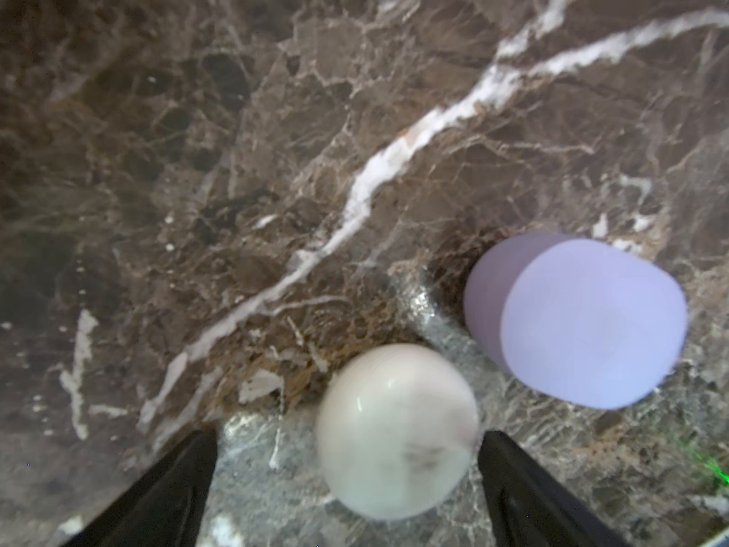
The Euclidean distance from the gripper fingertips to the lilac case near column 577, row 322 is seven centimetres.
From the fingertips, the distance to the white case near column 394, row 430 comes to two centimetres.
